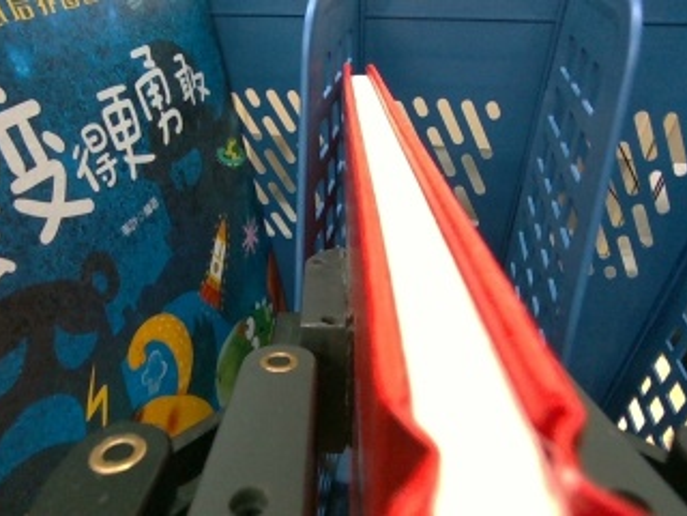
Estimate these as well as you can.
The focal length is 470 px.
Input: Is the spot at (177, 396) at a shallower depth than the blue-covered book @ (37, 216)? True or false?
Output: False
